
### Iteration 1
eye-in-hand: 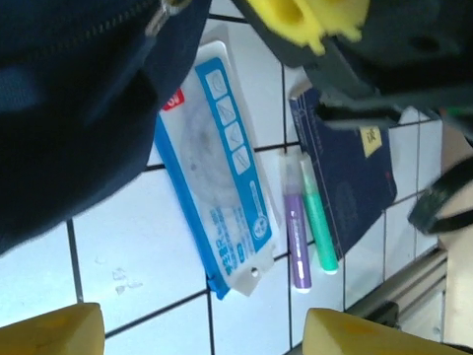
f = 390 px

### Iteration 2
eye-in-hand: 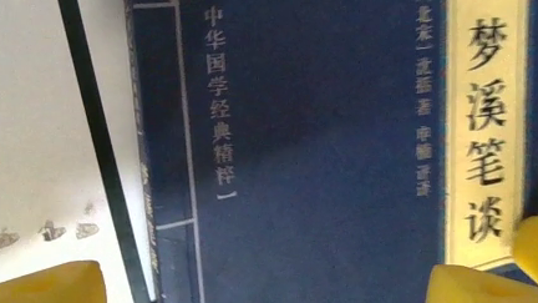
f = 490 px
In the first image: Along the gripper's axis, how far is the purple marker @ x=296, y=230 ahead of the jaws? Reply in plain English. The remaining forward travel before the fingers are even with the purple marker @ x=296, y=230 is 22.9 centimetres.
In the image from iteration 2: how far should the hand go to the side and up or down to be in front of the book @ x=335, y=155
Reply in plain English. To point right at the book @ x=335, y=155, I need to shift 1.8 centimetres right and 0.6 centimetres up.
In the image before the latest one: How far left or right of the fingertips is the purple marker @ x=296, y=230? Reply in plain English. The sideways correction needed to align the end effector with the purple marker @ x=296, y=230 is 8.6 centimetres right.
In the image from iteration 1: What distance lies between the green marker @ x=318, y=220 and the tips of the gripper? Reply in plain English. The distance separating the green marker @ x=318, y=220 from the fingertips is 29.8 centimetres.
